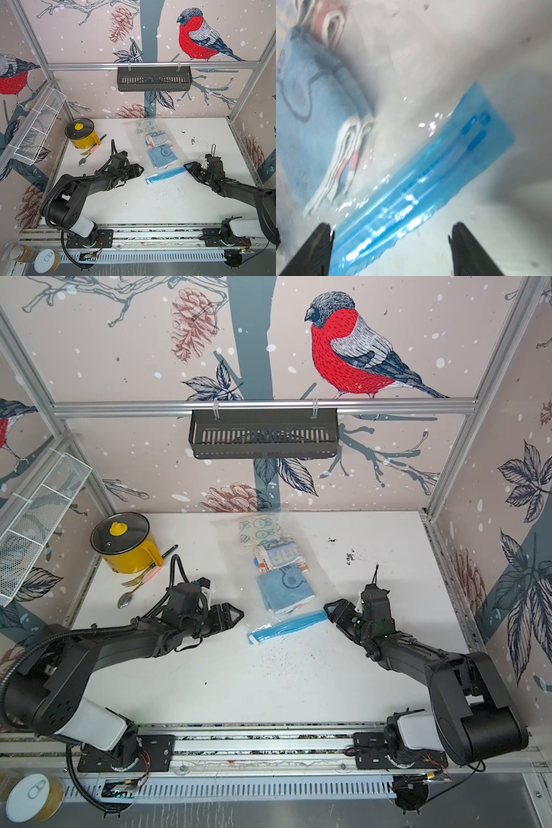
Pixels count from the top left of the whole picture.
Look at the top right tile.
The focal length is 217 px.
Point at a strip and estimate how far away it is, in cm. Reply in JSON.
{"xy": [435, 161], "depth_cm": 13.1}
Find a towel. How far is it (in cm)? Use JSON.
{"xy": [311, 127], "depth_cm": 19.4}
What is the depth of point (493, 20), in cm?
10.7
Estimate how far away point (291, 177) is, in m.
0.232
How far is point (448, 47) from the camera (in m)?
0.125
